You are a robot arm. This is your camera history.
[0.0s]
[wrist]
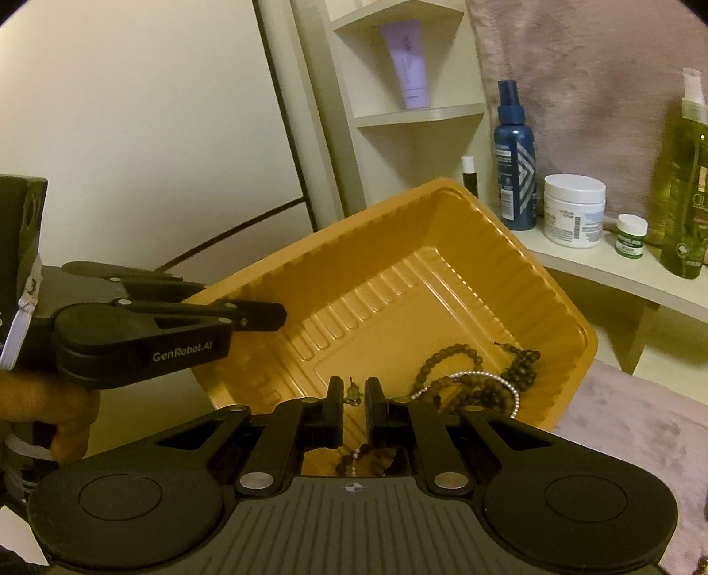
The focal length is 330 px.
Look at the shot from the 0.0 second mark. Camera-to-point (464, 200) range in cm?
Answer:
Looks like 27.2 cm.
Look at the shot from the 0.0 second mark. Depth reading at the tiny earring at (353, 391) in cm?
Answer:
23.3 cm or so.
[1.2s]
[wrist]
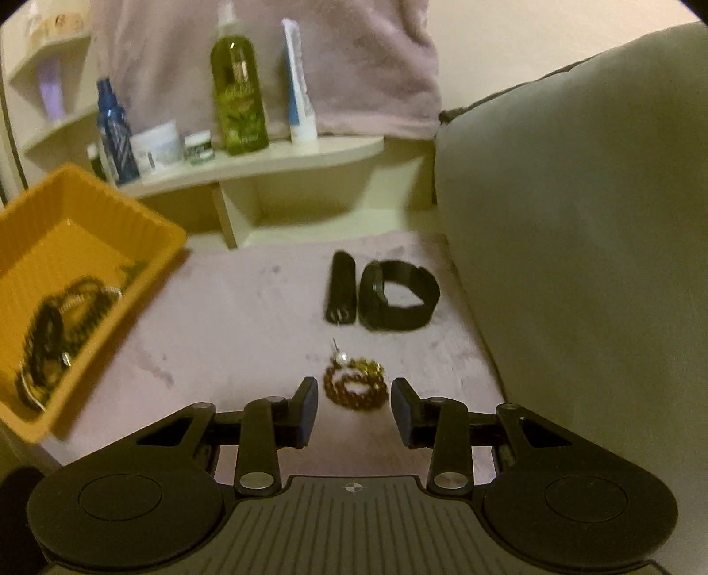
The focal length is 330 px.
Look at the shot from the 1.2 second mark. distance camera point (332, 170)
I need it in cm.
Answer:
The depth is 37.3 cm.
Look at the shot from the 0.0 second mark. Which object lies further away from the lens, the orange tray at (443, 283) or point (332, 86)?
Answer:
Point (332, 86).
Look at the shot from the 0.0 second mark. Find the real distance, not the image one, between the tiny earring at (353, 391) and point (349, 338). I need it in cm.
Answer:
It comes to 4.1 cm.
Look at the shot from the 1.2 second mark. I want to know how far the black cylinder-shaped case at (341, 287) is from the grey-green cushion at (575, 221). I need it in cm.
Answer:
They're about 17.5 cm apart.
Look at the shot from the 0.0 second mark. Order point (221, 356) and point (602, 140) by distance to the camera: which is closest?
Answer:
Point (221, 356), it seems.
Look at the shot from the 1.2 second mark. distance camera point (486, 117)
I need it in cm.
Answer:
20.6 cm.
